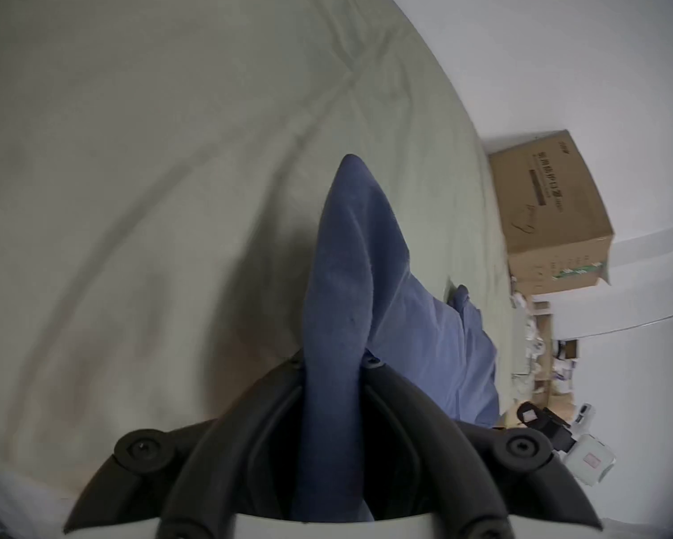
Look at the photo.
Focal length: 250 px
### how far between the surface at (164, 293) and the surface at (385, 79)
approximately 0.325 metres

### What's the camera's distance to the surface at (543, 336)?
approximately 1.437 metres

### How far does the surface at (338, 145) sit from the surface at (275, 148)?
approximately 0.058 metres

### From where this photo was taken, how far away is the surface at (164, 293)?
approximately 0.081 metres

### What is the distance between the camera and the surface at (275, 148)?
approximately 0.125 metres

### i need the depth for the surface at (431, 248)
approximately 0.263 metres

